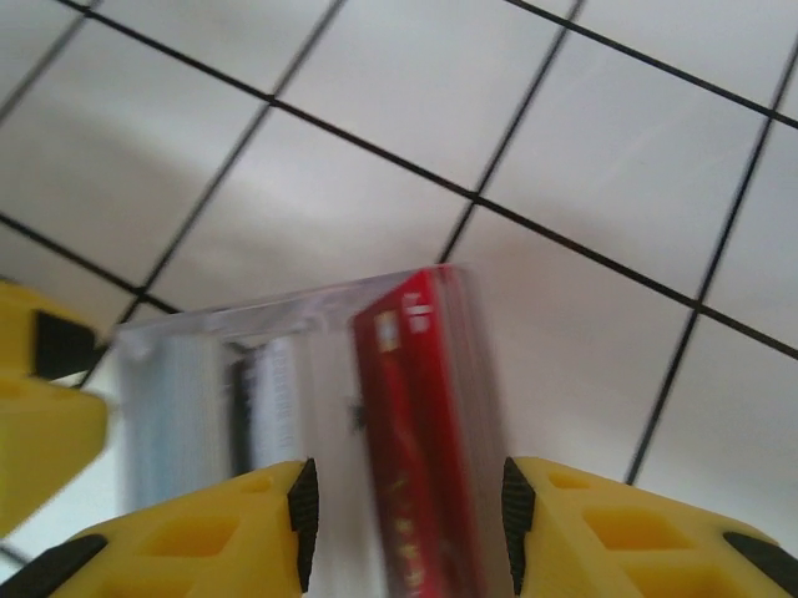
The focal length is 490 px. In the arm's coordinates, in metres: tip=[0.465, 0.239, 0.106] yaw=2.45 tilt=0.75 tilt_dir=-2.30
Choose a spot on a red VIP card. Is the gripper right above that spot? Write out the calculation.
Red VIP card: at (425, 513)
Where the gripper would land: (405, 478)
Error right in the image ≈ 0.005 m
Error up in the image ≈ -0.008 m
Image right, in the arm's axes = (cos(yaw), sin(yaw)) = (cos(2.45), sin(2.45)) = (-0.770, 0.638)
Image up, in the arm's axes = (-sin(yaw), cos(yaw)) = (-0.638, -0.770)
Move = error right × image right + error up × image up = 0.005 × (-0.770, 0.638) + (-0.008) × (-0.638, -0.770) = (0.001, 0.009) m
New position = tip + move = (0.465, 0.239) + (0.001, 0.009) = (0.466, 0.248) m
Distance to move = √(0.001² + 0.009²) = 0.009 m
Lined up (within 0.02 m)? 0.009 < 0.02, so yes
